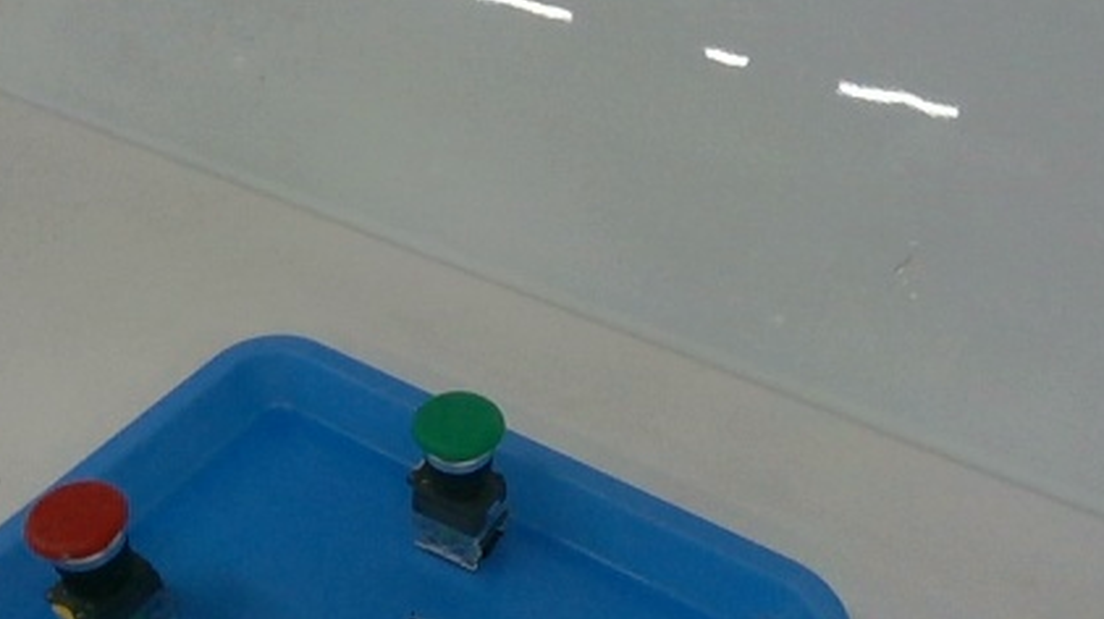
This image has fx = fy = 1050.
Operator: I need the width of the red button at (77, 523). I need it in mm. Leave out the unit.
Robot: 37
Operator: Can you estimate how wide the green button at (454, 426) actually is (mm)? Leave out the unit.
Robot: 37
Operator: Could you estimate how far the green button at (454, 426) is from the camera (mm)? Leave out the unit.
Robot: 423
